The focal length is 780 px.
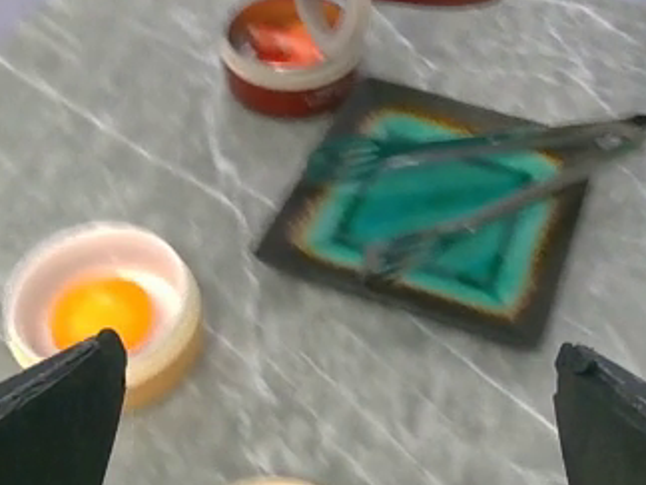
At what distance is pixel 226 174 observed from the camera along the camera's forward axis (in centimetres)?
62.7

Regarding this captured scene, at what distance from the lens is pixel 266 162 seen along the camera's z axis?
63.4 cm

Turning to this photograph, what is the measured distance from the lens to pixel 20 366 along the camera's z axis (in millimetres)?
520

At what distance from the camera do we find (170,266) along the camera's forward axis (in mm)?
509

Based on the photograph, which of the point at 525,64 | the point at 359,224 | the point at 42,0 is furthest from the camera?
the point at 42,0

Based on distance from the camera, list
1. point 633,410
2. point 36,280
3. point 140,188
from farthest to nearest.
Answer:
point 140,188 > point 36,280 > point 633,410

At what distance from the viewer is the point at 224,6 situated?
771 millimetres

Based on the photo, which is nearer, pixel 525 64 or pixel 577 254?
pixel 577 254

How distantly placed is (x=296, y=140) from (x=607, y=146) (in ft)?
0.825

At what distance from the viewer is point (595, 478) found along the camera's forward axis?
4.76 inches

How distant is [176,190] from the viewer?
2.024ft

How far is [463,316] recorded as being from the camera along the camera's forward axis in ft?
1.693

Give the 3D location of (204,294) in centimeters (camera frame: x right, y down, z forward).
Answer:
(-8.3, 3.7, 55.3)

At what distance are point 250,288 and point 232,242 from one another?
45 mm

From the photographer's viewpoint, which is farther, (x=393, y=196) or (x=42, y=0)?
(x=42, y=0)

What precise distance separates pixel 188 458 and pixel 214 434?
21 mm

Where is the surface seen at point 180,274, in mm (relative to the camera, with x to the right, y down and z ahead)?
(-90, 20, 500)

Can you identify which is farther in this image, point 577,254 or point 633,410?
point 577,254

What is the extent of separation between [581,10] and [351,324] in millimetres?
432

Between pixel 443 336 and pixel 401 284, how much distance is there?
45 mm

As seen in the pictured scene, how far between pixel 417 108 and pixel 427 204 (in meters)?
0.095

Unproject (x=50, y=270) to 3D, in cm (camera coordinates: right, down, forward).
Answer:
(-17.3, 1.8, 50.8)

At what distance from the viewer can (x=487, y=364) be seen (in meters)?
0.512
